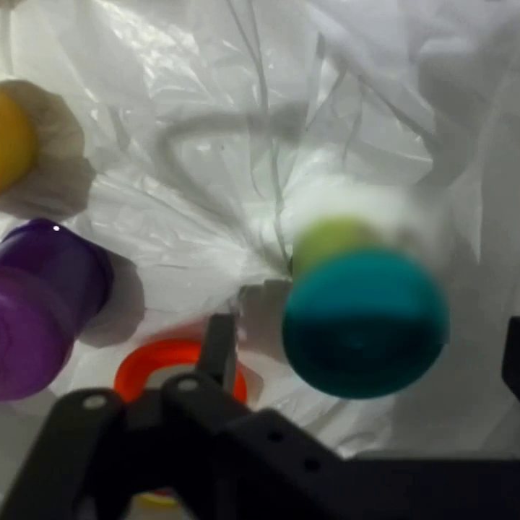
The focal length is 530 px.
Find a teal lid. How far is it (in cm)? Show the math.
Pixel: (367, 315)
Edge pixels: (284, 351), (444, 298)
Apparent span = sqrt((444 - 284)^2 + (351 - 298)^2) = 169 px
Physical span: about 5.1 cm
Distance = focal length * physical span / apparent span = 530 * 5.1 / 169 = 16.0 cm
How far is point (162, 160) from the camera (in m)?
0.189
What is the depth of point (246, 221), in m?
0.198
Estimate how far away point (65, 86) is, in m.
0.180
